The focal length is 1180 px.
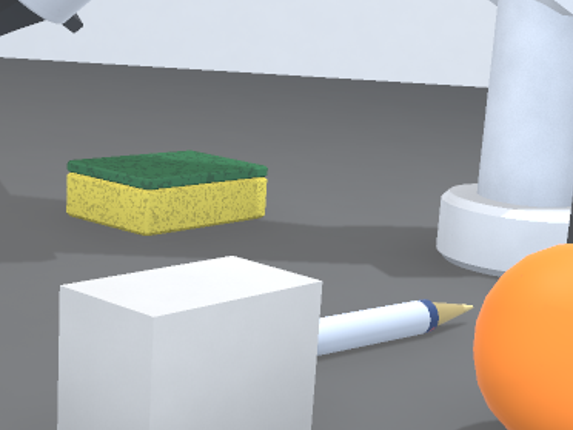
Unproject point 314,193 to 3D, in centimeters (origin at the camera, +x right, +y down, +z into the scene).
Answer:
(1.9, -1.4, 78.6)

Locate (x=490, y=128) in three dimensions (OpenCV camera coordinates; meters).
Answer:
(0.104, -0.044, 0.605)

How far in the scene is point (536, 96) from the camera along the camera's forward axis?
58.5cm

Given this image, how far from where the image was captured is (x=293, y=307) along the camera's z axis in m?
0.35

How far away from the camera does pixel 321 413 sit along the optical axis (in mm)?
383

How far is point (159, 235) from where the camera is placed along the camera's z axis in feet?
2.06

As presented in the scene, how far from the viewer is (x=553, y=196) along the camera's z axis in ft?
1.95

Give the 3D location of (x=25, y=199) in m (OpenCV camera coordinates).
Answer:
(-0.147, -0.008, 0.694)

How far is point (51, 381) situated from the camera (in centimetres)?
39.8

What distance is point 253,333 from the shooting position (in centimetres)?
33.8

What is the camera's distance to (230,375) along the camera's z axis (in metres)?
0.33

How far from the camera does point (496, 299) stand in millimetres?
351
